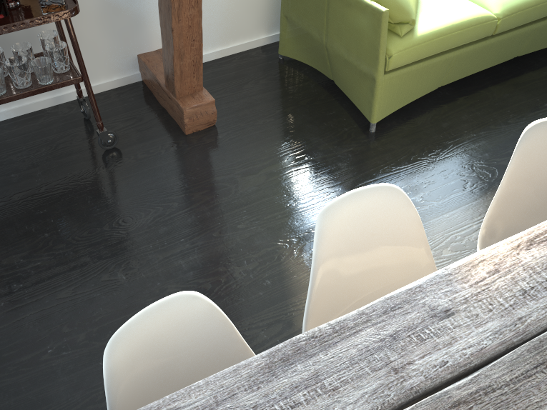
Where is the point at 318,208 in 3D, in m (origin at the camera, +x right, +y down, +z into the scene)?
(0.19, 0.02, 2.72)

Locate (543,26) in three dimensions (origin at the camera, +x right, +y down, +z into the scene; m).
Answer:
(1.39, -0.93, 3.36)

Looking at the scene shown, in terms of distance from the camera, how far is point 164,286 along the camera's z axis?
7.87ft

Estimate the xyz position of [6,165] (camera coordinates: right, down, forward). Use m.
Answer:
(-1.27, -0.19, 2.96)

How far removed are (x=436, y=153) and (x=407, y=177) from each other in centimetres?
24

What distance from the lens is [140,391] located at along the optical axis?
1308mm

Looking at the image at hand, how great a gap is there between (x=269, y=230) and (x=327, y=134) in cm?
73

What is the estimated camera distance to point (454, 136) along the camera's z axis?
3.10 meters

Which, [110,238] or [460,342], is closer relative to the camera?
[460,342]

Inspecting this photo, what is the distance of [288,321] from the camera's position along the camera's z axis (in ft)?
7.46

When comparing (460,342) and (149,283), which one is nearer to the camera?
(460,342)

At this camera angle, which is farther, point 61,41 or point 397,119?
point 397,119

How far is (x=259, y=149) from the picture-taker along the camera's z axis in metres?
3.04

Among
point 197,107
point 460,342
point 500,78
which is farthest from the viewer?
point 500,78

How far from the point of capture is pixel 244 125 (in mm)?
3190

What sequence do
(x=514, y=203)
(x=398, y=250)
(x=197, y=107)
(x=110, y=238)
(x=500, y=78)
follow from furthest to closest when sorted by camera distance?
(x=500, y=78) → (x=197, y=107) → (x=110, y=238) → (x=514, y=203) → (x=398, y=250)

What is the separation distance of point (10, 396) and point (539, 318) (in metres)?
1.63

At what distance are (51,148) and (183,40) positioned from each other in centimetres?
84

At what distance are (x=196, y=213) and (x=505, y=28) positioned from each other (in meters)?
1.81

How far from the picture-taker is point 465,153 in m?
3.00

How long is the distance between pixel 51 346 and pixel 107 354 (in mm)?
1077

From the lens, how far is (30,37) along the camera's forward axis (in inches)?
121

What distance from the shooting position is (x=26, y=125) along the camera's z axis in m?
3.21
